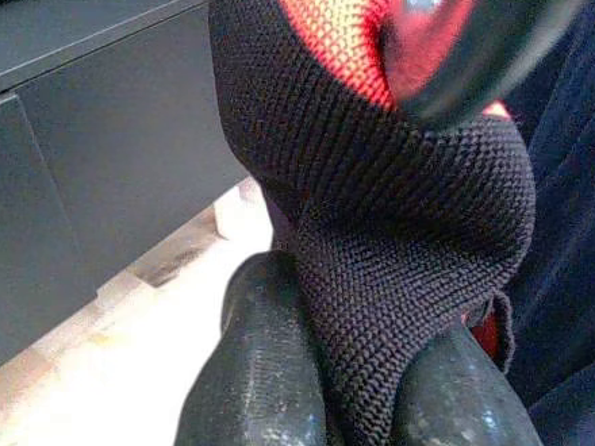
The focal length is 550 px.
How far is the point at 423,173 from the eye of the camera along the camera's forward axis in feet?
0.199

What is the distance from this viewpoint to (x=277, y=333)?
0.209ft

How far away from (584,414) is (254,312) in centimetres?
29.5

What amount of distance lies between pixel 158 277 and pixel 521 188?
1.041 m

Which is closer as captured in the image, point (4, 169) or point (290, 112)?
point (290, 112)

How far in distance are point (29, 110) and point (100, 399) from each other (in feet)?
1.676

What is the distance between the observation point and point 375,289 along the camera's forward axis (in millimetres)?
64

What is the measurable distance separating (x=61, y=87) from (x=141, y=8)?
5.57 inches

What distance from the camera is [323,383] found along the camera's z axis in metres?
0.063

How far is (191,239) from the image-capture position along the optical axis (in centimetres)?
113.4

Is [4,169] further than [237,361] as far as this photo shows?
Yes

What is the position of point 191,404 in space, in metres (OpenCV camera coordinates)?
(-0.012, 0.021, 0.061)

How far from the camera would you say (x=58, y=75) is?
0.555 meters

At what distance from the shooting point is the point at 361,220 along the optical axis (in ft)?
0.218

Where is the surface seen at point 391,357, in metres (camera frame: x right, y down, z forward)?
(0.011, 0.015, 0.061)

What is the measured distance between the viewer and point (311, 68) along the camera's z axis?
0.199ft

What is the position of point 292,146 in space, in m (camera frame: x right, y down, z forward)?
(-0.001, -0.009, 0.065)

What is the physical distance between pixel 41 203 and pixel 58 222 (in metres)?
0.038

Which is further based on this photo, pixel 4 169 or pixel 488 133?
pixel 4 169

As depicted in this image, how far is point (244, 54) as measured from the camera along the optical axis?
68 millimetres
